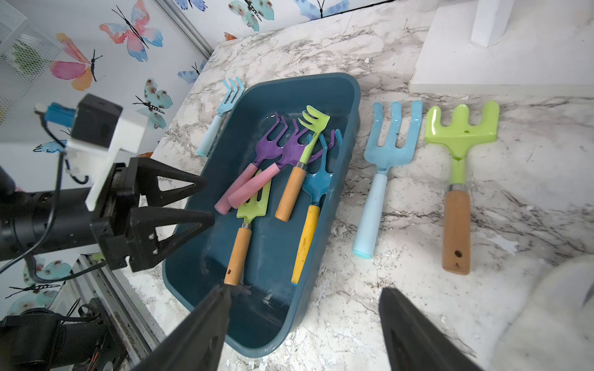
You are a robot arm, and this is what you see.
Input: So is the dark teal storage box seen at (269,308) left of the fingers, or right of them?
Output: left
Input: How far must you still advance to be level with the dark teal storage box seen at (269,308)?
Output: 0.121 metres
